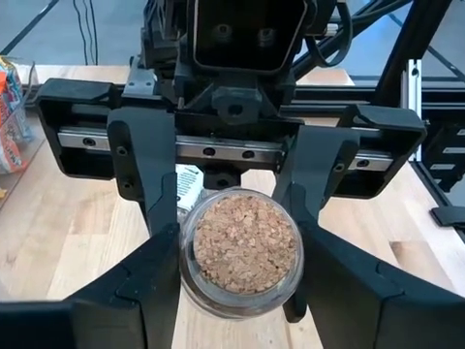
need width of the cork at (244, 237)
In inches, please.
1.2 inches.

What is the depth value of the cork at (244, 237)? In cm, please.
8.9 centimeters.

